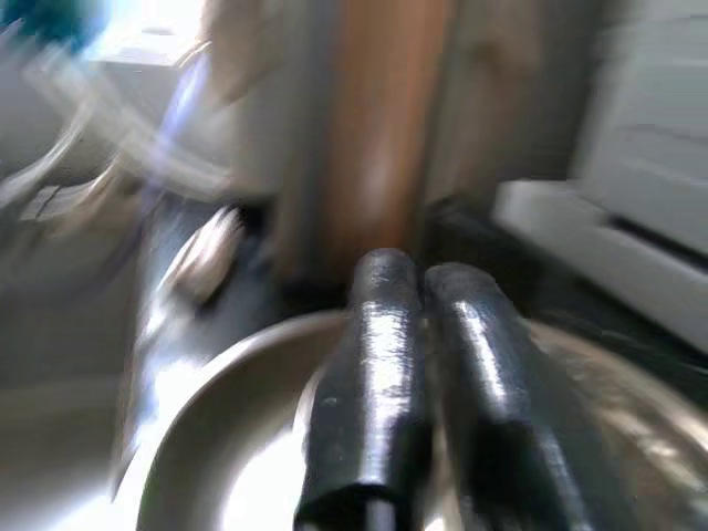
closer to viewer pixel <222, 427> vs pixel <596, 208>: pixel <222, 427>
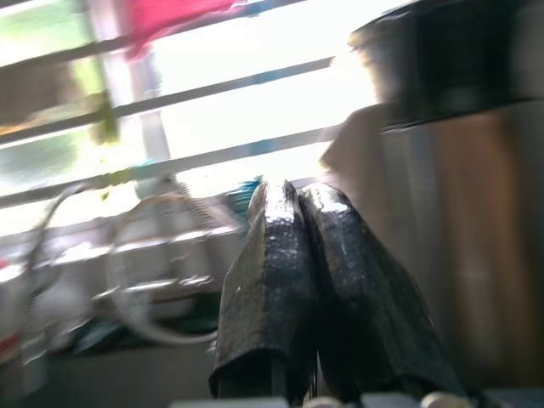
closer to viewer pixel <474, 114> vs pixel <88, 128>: pixel <474, 114>
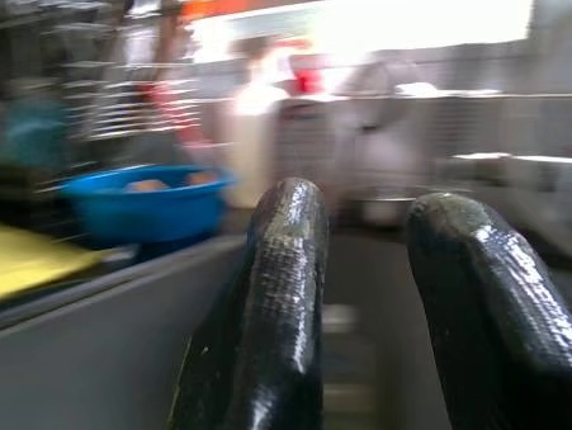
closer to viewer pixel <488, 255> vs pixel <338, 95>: pixel <488, 255>
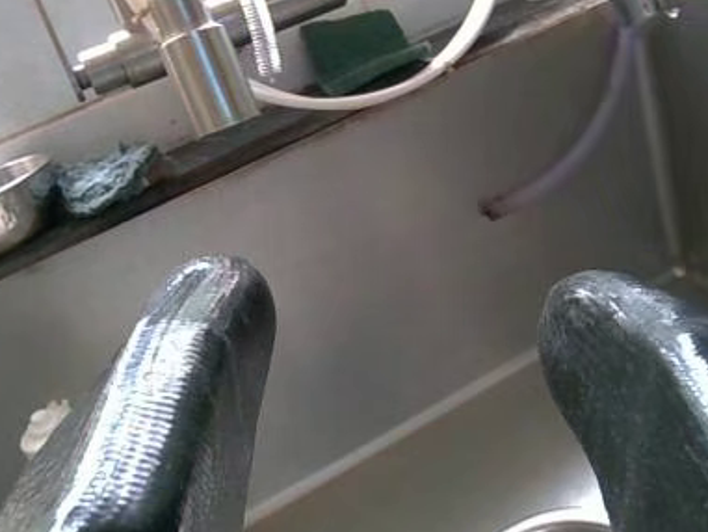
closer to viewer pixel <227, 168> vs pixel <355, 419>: pixel <227, 168>
